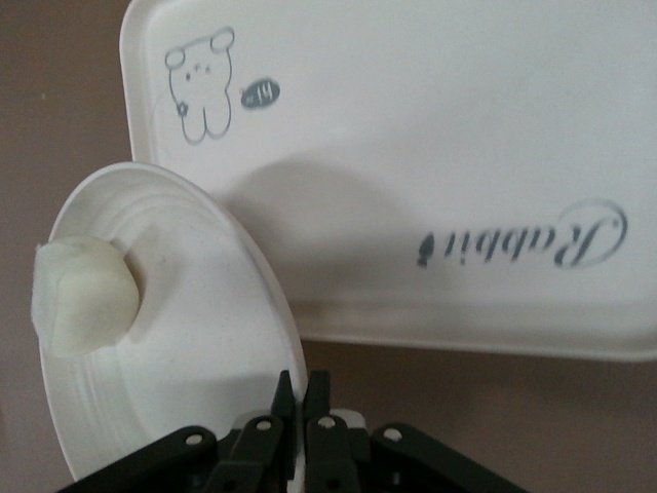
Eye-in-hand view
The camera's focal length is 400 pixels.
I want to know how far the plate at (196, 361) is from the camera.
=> Around 8.0 inches.
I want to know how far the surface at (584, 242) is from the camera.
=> Around 6.4 inches.
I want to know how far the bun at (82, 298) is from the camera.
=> Around 7.8 inches.
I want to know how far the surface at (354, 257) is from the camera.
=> Around 8.3 inches.
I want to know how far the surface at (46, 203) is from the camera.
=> Around 13.8 inches.
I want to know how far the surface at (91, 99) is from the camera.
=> Around 12.0 inches.
